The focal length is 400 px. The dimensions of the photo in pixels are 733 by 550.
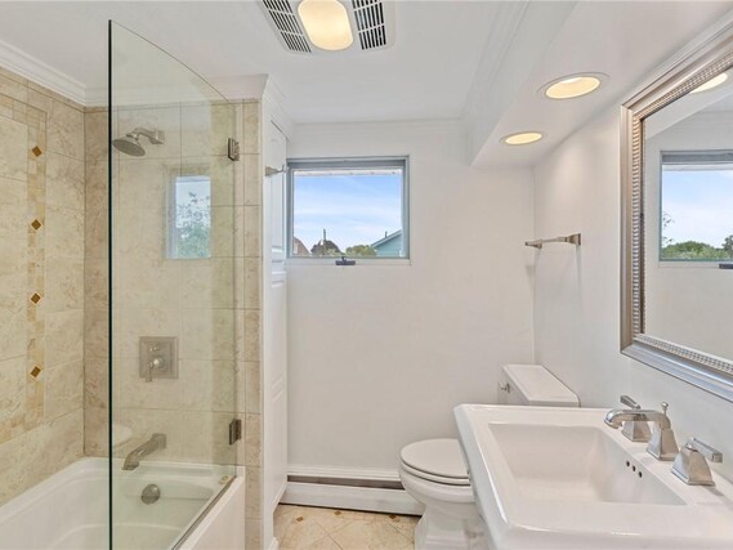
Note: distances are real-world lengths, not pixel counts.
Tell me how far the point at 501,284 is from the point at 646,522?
1.66 metres

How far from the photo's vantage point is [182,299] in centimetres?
160

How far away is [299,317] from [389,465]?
1.05 m

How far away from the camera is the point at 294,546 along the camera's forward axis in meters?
1.99

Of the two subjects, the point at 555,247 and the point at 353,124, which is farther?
the point at 353,124

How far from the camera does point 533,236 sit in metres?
2.31

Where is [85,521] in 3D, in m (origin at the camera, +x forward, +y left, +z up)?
(1.82, 1.29, -1.13)

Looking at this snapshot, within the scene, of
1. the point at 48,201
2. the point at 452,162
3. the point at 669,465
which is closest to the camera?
the point at 669,465

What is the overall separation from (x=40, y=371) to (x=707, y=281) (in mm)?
2457

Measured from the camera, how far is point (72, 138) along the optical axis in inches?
76.5

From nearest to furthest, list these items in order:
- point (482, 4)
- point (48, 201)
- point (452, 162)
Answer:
point (482, 4) < point (48, 201) < point (452, 162)

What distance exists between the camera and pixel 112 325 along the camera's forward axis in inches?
49.1

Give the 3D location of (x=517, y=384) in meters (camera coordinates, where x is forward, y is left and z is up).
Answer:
(1.92, -0.73, -0.53)

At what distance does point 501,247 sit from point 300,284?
1.22 metres

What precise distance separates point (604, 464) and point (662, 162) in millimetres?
885

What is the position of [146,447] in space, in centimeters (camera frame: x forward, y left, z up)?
(138, 77, -60)

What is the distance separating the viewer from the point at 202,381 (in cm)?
168

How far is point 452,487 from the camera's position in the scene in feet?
5.79

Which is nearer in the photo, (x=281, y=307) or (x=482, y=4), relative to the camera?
(x=482, y=4)

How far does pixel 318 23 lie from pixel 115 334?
125cm

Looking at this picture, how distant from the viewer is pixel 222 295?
1.79m

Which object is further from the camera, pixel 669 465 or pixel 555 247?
pixel 555 247

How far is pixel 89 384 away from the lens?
2.00 meters
